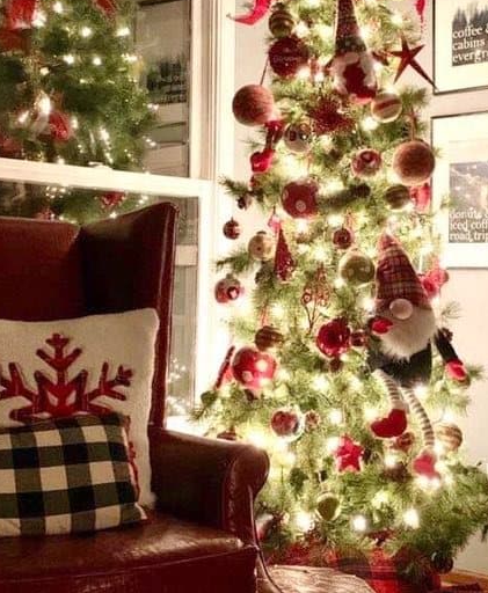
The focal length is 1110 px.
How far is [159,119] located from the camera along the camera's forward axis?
12.6ft

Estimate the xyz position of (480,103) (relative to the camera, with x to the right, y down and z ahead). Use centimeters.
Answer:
(83, -67, 388)

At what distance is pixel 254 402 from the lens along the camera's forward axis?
3.23 m

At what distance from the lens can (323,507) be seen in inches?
123

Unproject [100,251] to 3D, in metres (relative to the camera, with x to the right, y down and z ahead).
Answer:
(-0.36, -0.11, 2.77)

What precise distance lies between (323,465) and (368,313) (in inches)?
17.6

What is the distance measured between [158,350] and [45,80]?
118 cm

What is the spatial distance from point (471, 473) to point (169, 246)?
1263 millimetres

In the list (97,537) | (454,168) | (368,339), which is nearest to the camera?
(97,537)

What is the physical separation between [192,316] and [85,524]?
1.79 meters

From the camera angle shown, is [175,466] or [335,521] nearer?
[175,466]

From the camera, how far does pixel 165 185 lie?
151 inches

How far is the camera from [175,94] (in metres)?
3.92

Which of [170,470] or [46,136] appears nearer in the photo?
[170,470]

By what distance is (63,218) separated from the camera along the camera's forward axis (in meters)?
3.50

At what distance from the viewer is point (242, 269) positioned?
10.8 feet

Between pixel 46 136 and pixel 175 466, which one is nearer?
pixel 175 466

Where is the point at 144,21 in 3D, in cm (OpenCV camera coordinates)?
(-34, -95, 378)

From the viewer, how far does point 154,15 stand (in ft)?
12.6

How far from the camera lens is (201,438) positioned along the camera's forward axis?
250 cm

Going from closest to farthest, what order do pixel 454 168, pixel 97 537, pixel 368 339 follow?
pixel 97 537, pixel 368 339, pixel 454 168

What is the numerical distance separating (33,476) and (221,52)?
220 centimetres

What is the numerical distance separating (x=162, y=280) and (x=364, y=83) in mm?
887
